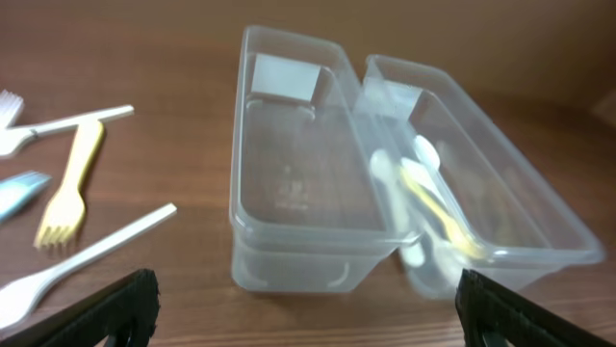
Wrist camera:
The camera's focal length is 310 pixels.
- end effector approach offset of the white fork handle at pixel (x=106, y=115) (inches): 10.8
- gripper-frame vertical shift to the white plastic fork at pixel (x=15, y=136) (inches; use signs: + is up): -1.0
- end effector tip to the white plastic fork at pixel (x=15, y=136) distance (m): 0.348
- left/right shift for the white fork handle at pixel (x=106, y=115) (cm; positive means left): +23.0
